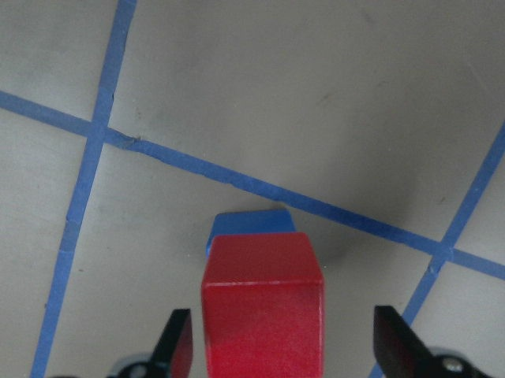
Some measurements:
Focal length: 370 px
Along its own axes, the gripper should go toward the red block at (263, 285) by 0.8 cm to the left and 2.3 cm up.
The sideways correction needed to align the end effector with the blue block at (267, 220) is 0.4 cm to the left.
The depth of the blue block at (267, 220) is 21.9 cm.
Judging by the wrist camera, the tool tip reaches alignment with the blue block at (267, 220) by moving up.
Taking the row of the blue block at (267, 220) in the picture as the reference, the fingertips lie below it.
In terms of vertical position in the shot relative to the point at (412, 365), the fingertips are further up.
